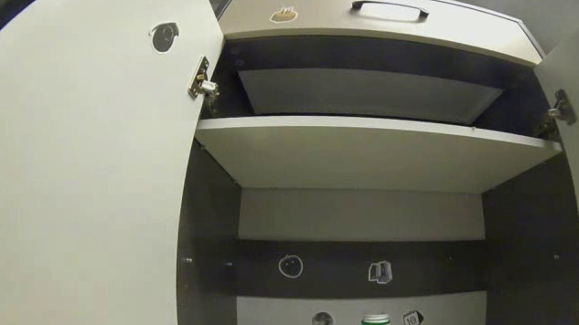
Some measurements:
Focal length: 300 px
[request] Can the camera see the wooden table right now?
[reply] no
